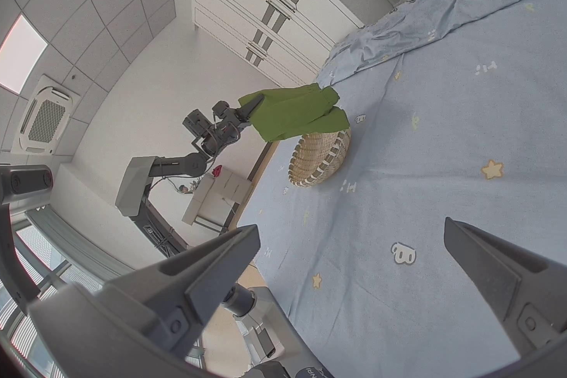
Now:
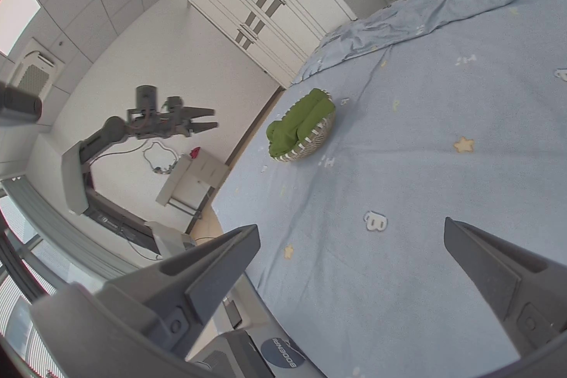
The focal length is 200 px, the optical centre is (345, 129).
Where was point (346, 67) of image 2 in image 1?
[358, 80]
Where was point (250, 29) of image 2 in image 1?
[259, 46]
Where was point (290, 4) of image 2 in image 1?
[295, 18]
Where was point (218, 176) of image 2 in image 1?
[242, 192]
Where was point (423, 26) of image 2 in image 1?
[435, 31]
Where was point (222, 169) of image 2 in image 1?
[245, 185]
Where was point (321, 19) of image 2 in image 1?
[328, 30]
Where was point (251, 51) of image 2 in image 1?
[262, 68]
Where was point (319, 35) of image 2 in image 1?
[328, 46]
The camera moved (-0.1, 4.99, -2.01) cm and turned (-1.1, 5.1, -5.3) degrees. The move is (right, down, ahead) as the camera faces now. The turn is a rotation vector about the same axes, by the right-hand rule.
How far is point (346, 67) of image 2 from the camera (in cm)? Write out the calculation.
Same point in image 1: (358, 80)
Lens distortion: small
Without the rotation = (358, 80) rotated by (1.1, -5.1, 5.3) degrees = (345, 77)
Parallax in y = 77 - 67 = 10 px
Pixels from centre = 77 - 129 = -52 px
Depth = (focal length * move down - pixels from centre * move ahead) / parallax = (200 * 4.99 - (-52) * (-2.01)) / 10 = (998 - 104.52) / 10 = 893.48 / 10 = 89.3 cm
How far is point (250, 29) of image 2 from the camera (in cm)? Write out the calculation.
Same point in image 1: (259, 46)
Lens distortion: too large to triangulate
Depth by eye ≈ 187.9 cm
